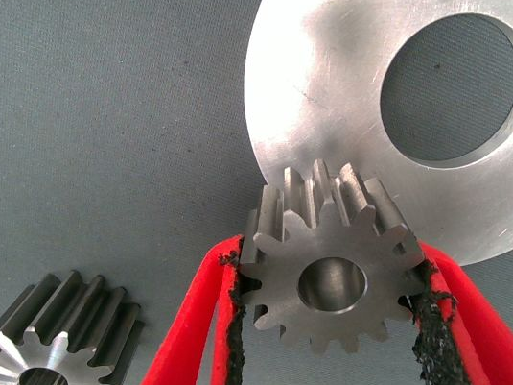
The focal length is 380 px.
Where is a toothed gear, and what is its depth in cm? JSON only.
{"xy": [332, 253], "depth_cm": 7.9}
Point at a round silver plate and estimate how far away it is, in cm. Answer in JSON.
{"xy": [342, 7], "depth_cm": 11.1}
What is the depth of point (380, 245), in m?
0.079
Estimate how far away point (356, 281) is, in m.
0.087
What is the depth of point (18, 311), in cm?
13.0
